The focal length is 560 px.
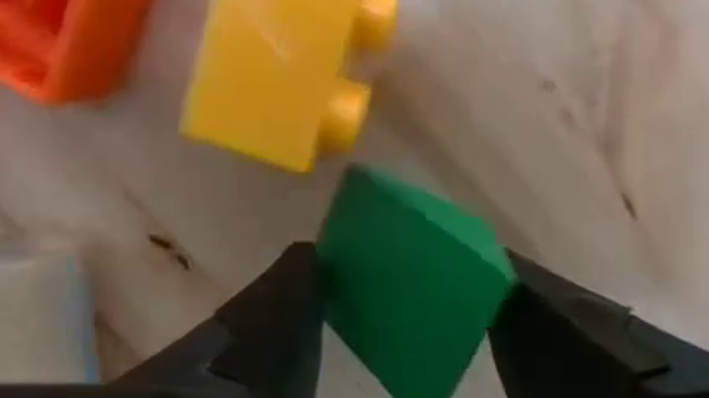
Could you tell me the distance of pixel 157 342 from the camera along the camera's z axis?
5.17 inches

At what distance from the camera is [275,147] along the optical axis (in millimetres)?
82

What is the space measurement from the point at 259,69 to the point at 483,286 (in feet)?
0.15

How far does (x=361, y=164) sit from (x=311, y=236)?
1.9 cm

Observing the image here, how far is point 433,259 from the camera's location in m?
0.09

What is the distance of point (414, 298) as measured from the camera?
93mm

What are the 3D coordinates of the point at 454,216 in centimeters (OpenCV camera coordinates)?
(1.8, 0.3, 10.4)

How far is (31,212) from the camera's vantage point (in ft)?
0.41

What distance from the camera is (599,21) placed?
0.10 m

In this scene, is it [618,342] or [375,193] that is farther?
[375,193]

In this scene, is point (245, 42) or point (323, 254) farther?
point (323, 254)

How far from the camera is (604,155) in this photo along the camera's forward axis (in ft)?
0.37

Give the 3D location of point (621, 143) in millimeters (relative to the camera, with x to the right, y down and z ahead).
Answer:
(53, -11, 110)

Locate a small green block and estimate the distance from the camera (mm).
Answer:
(407,286), 94 mm

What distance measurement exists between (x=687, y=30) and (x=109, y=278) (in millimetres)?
131

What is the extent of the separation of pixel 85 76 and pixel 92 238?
1.67 inches

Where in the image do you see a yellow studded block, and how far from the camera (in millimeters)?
(283, 40), 78 millimeters

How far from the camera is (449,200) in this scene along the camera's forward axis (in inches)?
4.57

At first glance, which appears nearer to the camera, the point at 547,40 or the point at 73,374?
the point at 547,40
